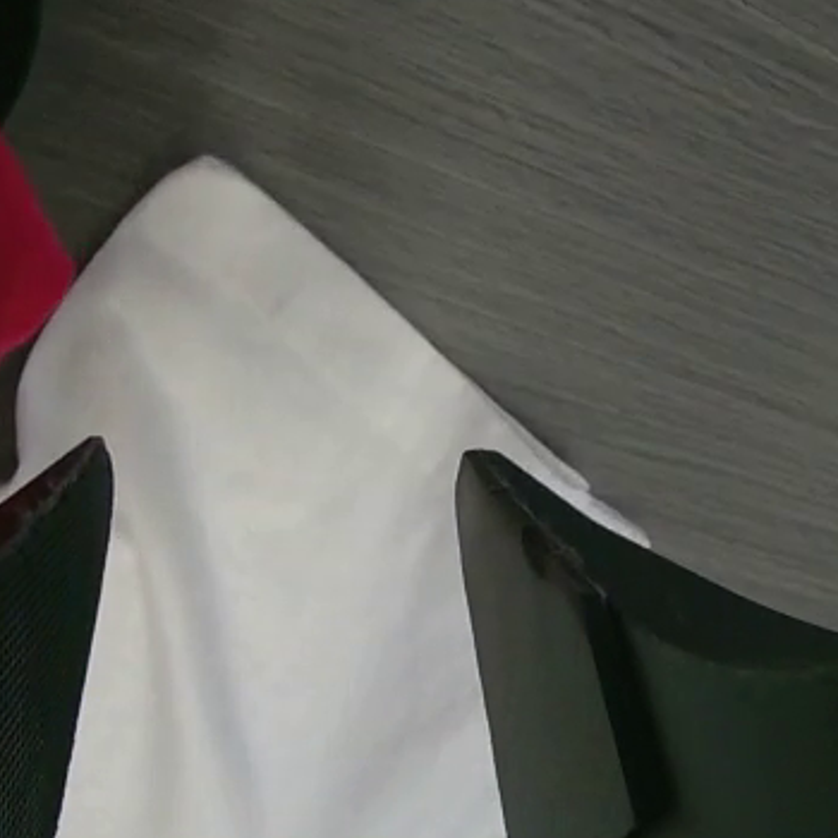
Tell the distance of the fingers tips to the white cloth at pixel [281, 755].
about 5.9 inches
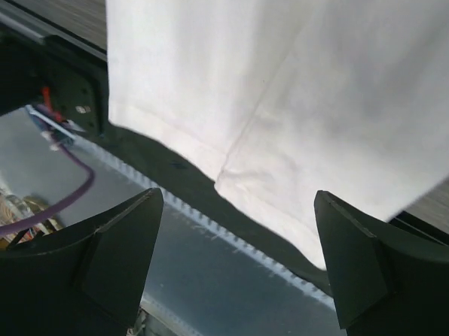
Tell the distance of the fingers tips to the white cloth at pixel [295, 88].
about 2.9 inches
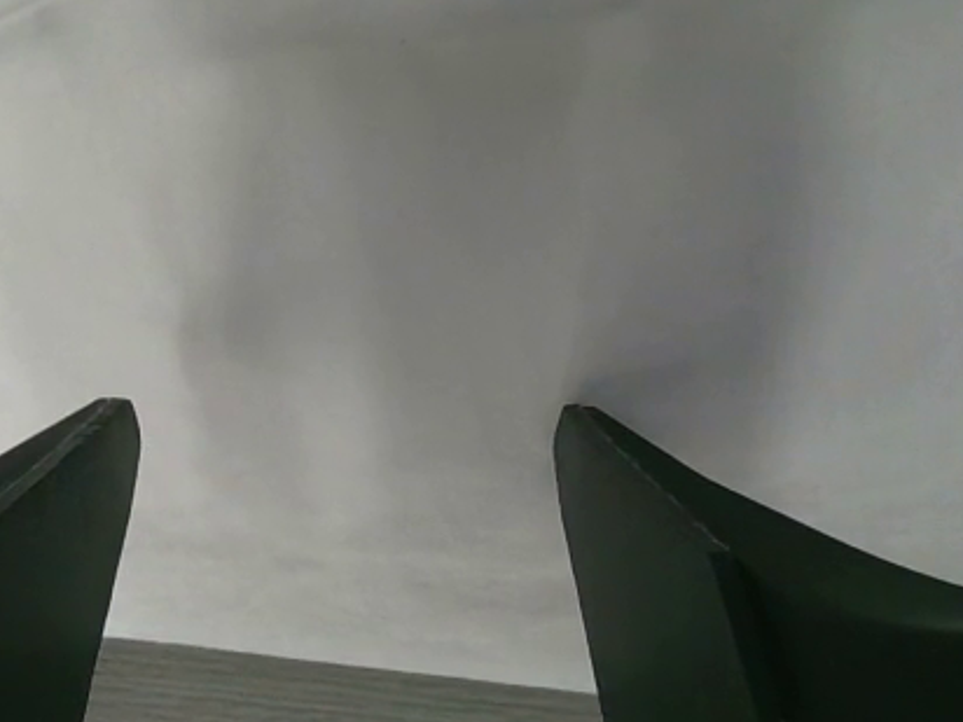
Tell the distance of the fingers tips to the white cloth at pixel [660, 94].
about 2.8 inches
